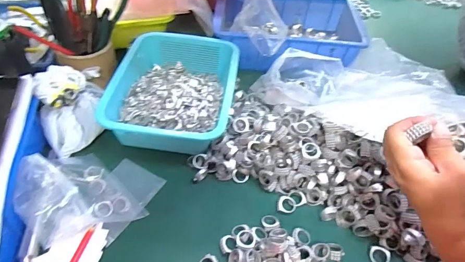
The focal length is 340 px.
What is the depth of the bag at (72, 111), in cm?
52.1
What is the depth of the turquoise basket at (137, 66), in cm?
58.1
